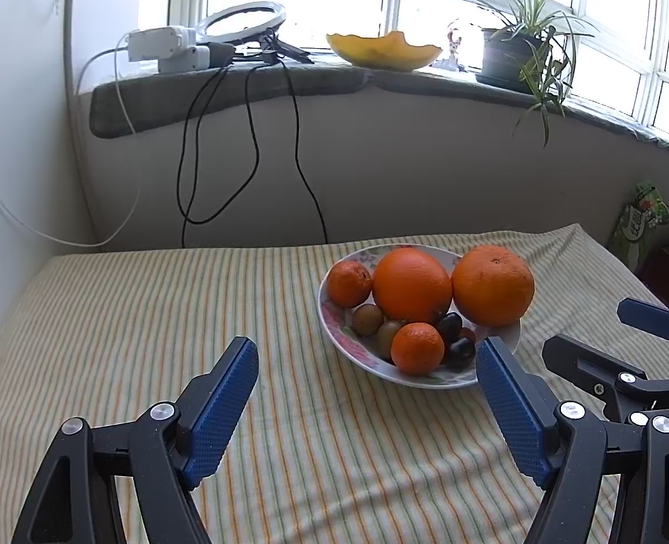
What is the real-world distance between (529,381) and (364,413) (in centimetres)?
17.5

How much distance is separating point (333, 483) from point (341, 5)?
1318 millimetres

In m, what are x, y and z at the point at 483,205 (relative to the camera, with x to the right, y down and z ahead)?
(0.278, -0.122, 0.591)

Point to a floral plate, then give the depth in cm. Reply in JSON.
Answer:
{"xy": [338, 334], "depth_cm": 26.1}

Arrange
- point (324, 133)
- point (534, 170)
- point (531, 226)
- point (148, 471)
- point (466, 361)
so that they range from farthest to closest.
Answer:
point (531, 226), point (534, 170), point (324, 133), point (466, 361), point (148, 471)

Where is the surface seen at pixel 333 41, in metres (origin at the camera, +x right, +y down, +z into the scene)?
(-0.010, -0.365, 0.461)

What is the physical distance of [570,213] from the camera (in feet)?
2.09

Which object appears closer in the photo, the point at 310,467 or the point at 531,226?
the point at 310,467

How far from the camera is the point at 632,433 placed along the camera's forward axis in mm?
57

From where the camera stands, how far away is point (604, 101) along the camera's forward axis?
1.23 meters

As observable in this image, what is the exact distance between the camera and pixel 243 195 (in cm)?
50.6

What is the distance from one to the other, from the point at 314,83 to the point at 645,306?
0.46 m

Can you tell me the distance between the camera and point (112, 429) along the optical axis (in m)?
0.07

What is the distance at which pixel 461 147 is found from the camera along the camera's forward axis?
1.688 ft

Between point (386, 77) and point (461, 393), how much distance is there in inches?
16.59

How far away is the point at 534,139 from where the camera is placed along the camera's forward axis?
52.0 centimetres

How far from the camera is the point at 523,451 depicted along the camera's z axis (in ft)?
0.23

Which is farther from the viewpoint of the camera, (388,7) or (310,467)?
(388,7)
